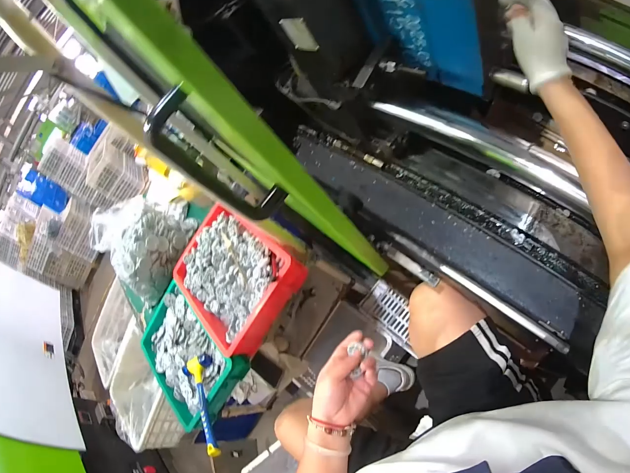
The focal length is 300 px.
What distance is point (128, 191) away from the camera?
7.477 ft

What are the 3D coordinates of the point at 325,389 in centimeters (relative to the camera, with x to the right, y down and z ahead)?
(0.8, 19.7, 35.7)

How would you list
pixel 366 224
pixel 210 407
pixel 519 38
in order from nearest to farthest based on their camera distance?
pixel 519 38 < pixel 366 224 < pixel 210 407

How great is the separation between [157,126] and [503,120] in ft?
2.54

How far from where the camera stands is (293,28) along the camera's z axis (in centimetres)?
39.1

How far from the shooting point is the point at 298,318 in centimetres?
90.2

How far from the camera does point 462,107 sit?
0.67m

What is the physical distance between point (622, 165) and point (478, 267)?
331 mm

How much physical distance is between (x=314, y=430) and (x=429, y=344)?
24.5 centimetres

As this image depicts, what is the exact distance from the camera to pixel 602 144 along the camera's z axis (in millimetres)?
180

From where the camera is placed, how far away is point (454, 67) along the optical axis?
390mm

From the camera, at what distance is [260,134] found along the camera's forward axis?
24.7 centimetres

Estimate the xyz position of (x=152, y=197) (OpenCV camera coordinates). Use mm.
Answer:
(-667, -153, 1097)

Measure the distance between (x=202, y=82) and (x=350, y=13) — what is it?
321 mm

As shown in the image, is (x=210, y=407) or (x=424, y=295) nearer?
(x=424, y=295)

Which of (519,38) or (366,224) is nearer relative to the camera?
(519,38)

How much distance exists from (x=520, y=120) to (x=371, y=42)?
1.596ft

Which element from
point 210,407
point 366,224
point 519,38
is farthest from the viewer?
point 210,407

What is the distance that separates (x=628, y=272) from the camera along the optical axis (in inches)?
6.58

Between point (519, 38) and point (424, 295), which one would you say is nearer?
point (519, 38)

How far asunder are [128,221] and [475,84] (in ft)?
2.96

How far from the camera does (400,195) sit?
0.60 meters

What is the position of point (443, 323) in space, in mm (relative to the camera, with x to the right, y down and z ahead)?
(208, 145, 456)
